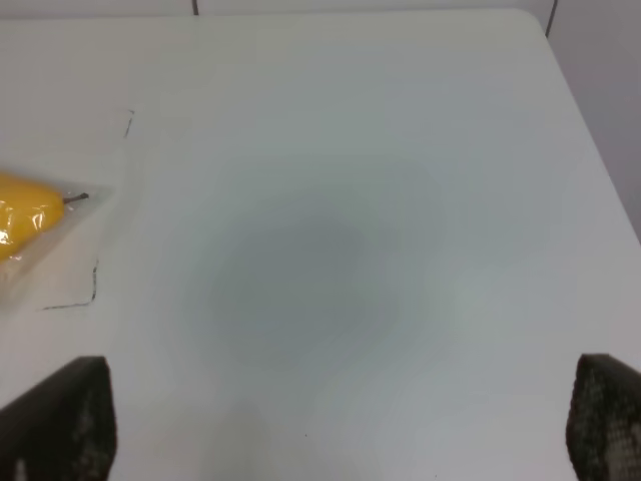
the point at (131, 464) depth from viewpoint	359 mm
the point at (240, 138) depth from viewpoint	548 mm
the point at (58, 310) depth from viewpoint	434 mm
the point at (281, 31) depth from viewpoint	661 mm
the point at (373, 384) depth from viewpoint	387 mm
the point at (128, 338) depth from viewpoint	416 mm
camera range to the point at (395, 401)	378 mm
